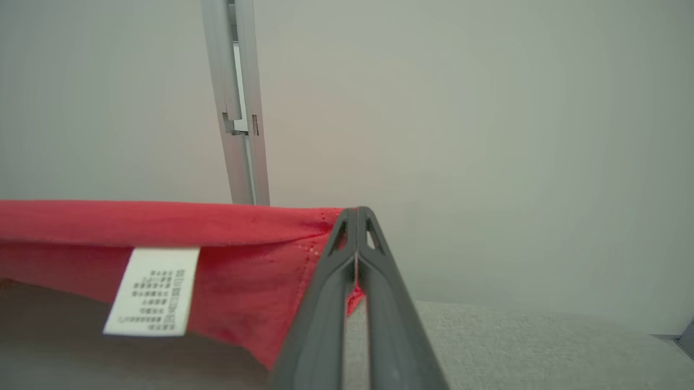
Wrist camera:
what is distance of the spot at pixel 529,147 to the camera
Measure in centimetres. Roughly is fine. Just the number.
45

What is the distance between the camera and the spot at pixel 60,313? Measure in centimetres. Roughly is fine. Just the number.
24

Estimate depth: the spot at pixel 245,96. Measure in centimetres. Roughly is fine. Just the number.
46

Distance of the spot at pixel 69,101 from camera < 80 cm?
yes

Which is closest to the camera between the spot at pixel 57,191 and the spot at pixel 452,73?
spot at pixel 452,73

